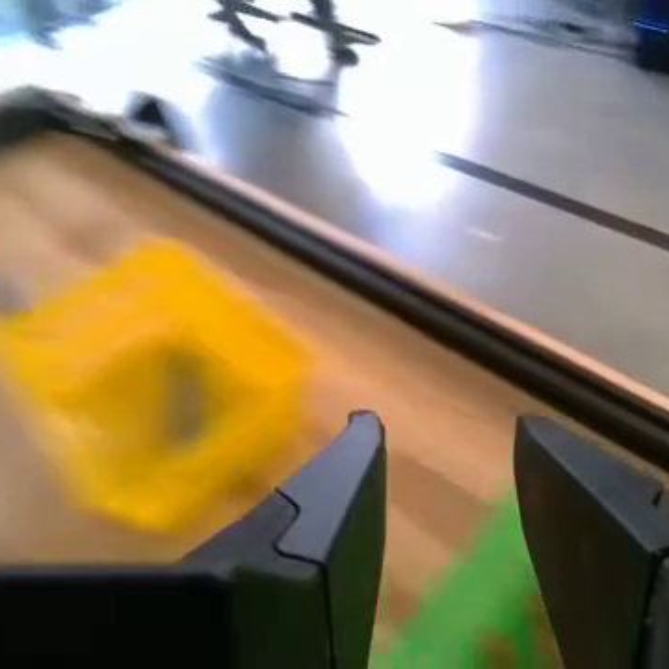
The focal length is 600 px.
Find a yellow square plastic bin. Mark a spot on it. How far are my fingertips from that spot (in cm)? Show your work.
Where the fingertips would meet: pixel (460, 436), depth ≈ 10.9 cm
Yellow square plastic bin: pixel (153, 365), depth ≈ 36.2 cm
Ahead = object depth − fingertip depth = 36.2 − 10.9 = 25.3 cm
Right of the fingertips ≈ -16.0 cm
Down from the fingertips ≈ 0.0 cm
Straight-line distance = √(ahead² + right² + down²) = √(25.3² + (-16.0)² + 0.0²) = 29.9 cm
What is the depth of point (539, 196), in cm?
198.5
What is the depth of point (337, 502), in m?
0.070
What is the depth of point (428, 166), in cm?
215.1
